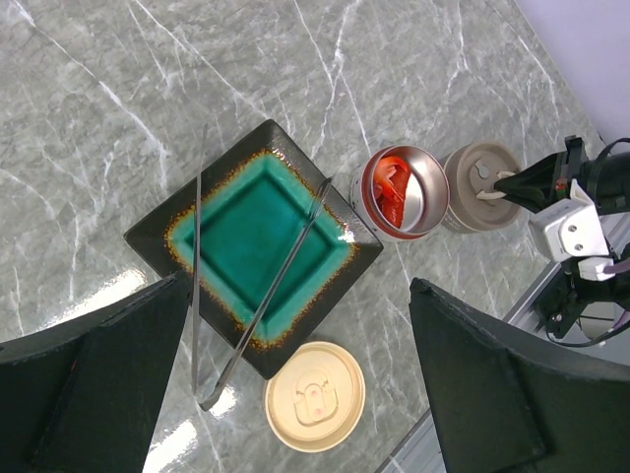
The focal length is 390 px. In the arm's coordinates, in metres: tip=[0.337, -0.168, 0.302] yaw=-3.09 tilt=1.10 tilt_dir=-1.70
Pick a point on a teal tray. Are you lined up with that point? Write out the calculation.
Teal tray: at (149, 237)
Going straight down, the gripper lands at: (220, 301)
Error right in the picture ≈ -0.073 m
Error up in the picture ≈ 0.059 m
Picture right, in the arm's axes = (cos(yaw), sin(yaw)) = (cos(-3.09), sin(-3.09)) = (-0.999, -0.052)
Picture up, in the arm's axes = (-sin(yaw), cos(yaw)) = (0.052, -0.999)
Move = error right × picture right + error up × picture up = -0.073 × (-0.999, -0.052) + 0.059 × (0.052, -0.999) = (0.076, -0.055) m
Goal = tip + move = (0.337, -0.168) + (0.076, -0.055) = (0.413, -0.223) m
Length of the move = √(0.076² + (-0.055)²) = 0.094 m
Lined up (within 0.02 m)? 0.094 ≥ 0.02, so no
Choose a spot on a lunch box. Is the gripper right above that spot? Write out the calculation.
Lunch box: at (403, 192)
Going straight down, the gripper lands at: (220, 301)
Error right in the picture ≈ 0.214 m
Error up in the picture ≈ 0.138 m
Picture right, in the arm's axes = (cos(yaw), sin(yaw)) = (cos(-3.09), sin(-3.09)) = (-0.999, -0.052)
Picture up, in the arm's axes = (-sin(yaw), cos(yaw)) = (0.052, -0.999)
Move = error right × picture right + error up × picture up = 0.214 × (-0.999, -0.052) + 0.138 × (0.052, -0.999) = (-0.207, -0.149) m
Goal = tip + move = (0.337, -0.168) + (-0.207, -0.149) = (0.130, -0.317) m
Length of the move = √((-0.207)² + (-0.149)²) = 0.255 m
Lined up (within 0.02 m)? 0.255 ≥ 0.02, so no
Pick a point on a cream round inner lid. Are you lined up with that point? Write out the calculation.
Cream round inner lid: at (315, 397)
Going straight down, the gripper lands at: (220, 301)
Error right in the picture ≈ 0.114 m
Error up in the picture ≈ -0.105 m
Picture right, in the arm's axes = (cos(yaw), sin(yaw)) = (cos(-3.09), sin(-3.09)) = (-0.999, -0.052)
Picture up, in the arm's axes = (-sin(yaw), cos(yaw)) = (0.052, -0.999)
Move = error right × picture right + error up × picture up = 0.114 × (-0.999, -0.052) + (-0.105) × (0.052, -0.999) = (-0.119, 0.099) m
Goal = tip + move = (0.337, -0.168) + (-0.119, 0.099) = (0.218, -0.069) m
Length of the move = √((-0.119)² + 0.099²) = 0.155 m
Lined up (within 0.02 m)? 0.155 ≥ 0.02, so no
